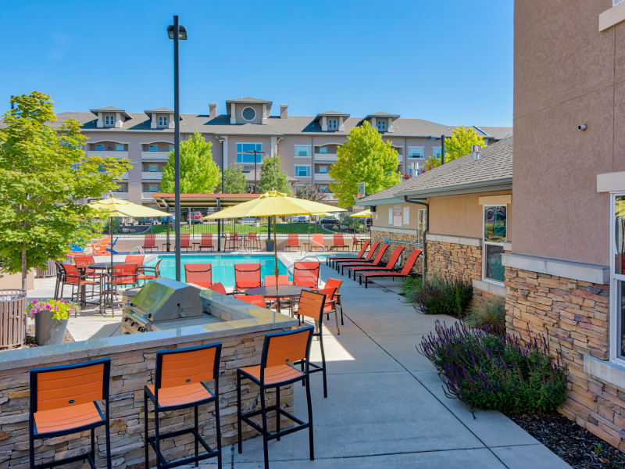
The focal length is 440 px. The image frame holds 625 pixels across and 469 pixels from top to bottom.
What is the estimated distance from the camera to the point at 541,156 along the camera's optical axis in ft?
18.3

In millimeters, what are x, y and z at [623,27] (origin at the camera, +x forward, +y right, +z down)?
(4350, 3003, -2000)

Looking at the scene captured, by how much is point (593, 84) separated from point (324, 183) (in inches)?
2043

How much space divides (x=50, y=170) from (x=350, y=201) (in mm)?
34711

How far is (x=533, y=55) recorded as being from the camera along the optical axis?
226 inches

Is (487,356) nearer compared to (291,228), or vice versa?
(487,356)

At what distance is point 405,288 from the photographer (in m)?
13.5

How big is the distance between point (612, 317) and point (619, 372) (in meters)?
0.53

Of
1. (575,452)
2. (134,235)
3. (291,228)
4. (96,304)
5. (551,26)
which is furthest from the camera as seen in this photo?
(291,228)

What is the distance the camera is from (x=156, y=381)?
11.4ft

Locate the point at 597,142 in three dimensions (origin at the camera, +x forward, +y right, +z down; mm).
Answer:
(4662, 2955, -954)

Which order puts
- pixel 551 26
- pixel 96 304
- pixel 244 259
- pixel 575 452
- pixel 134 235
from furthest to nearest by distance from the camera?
pixel 134 235 → pixel 244 259 → pixel 96 304 → pixel 551 26 → pixel 575 452

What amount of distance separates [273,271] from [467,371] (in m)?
15.5

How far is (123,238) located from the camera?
28.2 m

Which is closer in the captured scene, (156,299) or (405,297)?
(156,299)

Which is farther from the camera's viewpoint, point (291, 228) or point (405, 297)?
point (291, 228)

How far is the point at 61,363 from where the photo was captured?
348 cm

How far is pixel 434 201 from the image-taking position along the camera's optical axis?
13.3 meters

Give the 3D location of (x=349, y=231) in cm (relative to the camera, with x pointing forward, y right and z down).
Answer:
(3888, 324, -24)

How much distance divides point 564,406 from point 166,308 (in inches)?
190

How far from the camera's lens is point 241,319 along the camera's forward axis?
16.3 ft

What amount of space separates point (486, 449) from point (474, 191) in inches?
263

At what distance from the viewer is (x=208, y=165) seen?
46.3 metres
